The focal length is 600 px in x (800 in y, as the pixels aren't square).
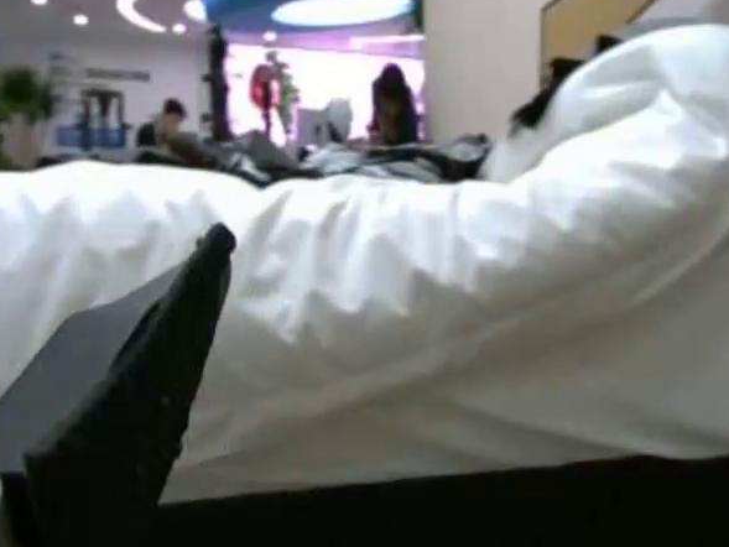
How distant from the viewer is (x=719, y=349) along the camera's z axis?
62.4 cm

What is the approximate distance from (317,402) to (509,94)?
8.005ft

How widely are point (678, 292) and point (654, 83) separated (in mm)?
235

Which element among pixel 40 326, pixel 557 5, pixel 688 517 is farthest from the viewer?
pixel 557 5

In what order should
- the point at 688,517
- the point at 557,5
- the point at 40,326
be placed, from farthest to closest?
the point at 557,5 → the point at 688,517 → the point at 40,326

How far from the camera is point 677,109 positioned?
668 mm

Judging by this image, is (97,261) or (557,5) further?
(557,5)

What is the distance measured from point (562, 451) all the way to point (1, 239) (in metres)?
0.53

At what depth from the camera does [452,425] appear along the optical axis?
1.917ft

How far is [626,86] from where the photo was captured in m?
0.77

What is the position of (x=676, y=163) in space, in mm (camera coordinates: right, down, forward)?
(325, -86, 592)

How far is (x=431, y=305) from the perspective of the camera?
536mm

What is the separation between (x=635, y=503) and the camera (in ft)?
2.12

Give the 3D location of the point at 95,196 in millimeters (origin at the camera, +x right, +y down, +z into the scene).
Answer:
(-228, -50, 553)

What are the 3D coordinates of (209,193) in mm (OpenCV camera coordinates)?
(-138, -54, 573)

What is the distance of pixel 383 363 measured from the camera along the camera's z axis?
538 mm

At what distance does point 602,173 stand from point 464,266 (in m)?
0.18

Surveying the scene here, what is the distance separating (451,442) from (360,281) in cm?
15.7

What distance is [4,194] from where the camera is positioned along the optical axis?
0.55 m

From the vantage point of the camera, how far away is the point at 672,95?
2.270ft

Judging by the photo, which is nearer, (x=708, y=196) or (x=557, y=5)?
(x=708, y=196)

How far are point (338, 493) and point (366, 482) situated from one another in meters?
0.03
